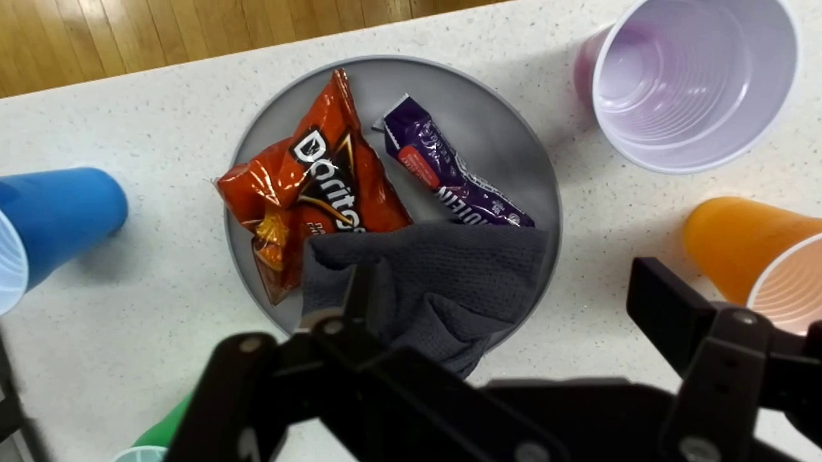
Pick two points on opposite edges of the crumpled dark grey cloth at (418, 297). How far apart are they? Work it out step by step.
Physical size ~ 16.6 cm
Edges: (303, 292), (535, 304)
Size in pixels = sqrt((535 - 303)**2 + (304 - 292)**2) = 232 px
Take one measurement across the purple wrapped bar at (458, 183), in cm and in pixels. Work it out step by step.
Physical size ~ 11.2 cm
Edges: (388, 112), (498, 224)
Size in pixels = sqrt((498 - 388)**2 + (224 - 112)**2) = 157 px
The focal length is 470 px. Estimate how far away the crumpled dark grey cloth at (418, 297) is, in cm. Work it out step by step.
Depth = focal length * physical size / size in pixels = 470 * 16.6 / 232 = 33.6 cm
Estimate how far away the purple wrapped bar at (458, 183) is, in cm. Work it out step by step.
Depth = focal length * physical size / size in pixels = 470 * 11.2 / 157 = 33.5 cm
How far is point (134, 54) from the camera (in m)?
1.199
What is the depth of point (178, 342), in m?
0.439
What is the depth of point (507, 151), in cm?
34.6
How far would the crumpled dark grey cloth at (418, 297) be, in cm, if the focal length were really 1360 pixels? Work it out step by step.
Depth = focal length * physical size / size in pixels = 1360 * 16.6 / 232 = 97.3 cm
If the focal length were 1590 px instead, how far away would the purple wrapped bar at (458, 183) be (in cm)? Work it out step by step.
Depth = focal length * physical size / size in pixels = 1590 * 11.2 / 157 = 113.4 cm
